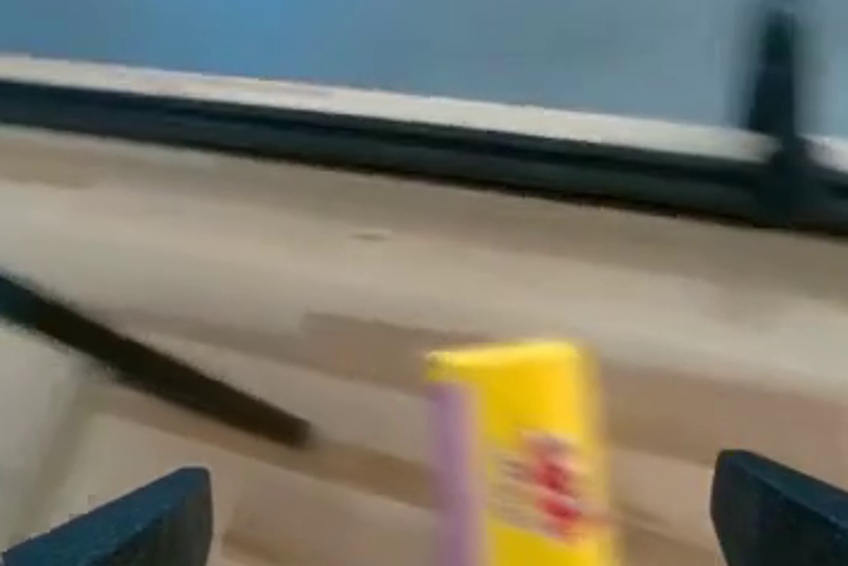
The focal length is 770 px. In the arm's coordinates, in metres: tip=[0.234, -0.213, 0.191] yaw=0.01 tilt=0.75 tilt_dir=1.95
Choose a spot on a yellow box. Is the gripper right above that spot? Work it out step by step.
Yellow box: pixel (528, 495)
Going straight down, the gripper lands at: (539, 537)
Error right in the picture ≈ -0.002 m
Error up in the picture ≈ 0.010 m
Picture right, in the arm's axes = (cos(yaw), sin(yaw)) = (cos(0.01), sin(0.01)) = (1.000, 0.010)
Picture up, in the arm's axes = (-sin(yaw), cos(yaw)) = (-0.010, 1.000)
Move = error right * picture right + error up * picture up = -0.002 * (1.000, 0.010) + 0.010 * (-0.010, 1.000) = (-0.002, 0.010) m
Target = tip + move = (0.234, -0.213) + (-0.002, 0.010) = (0.232, -0.203) m
Distance to move = sqrt((-0.002)^2 + 0.010^2) = 0.010 m
Lined up (within 0.02 m)? 0.010 < 0.02, so yes
